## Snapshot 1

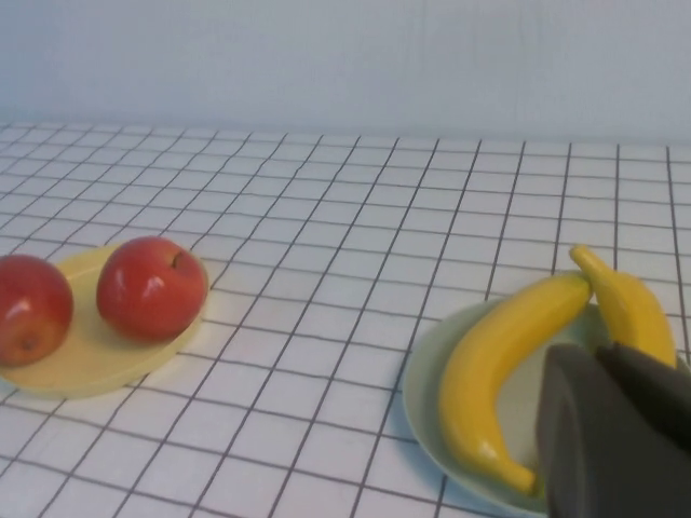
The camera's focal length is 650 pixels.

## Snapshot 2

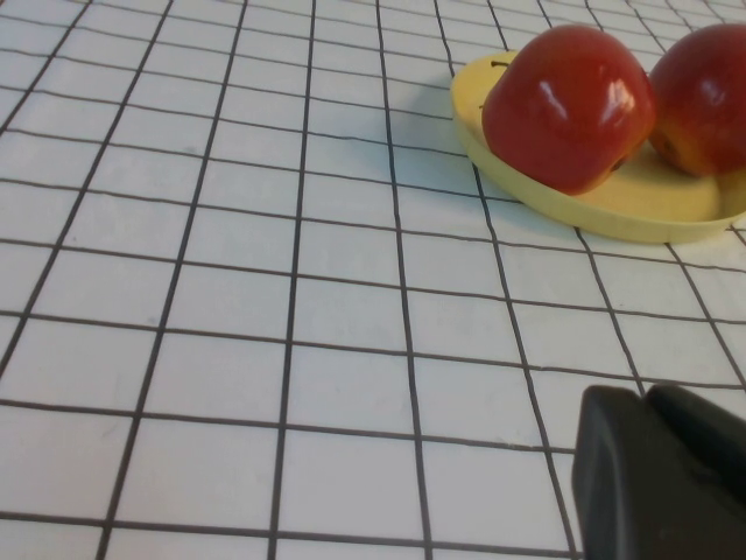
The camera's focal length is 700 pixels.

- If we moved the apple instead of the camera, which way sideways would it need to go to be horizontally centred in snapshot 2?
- Left
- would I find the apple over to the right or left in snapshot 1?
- Left
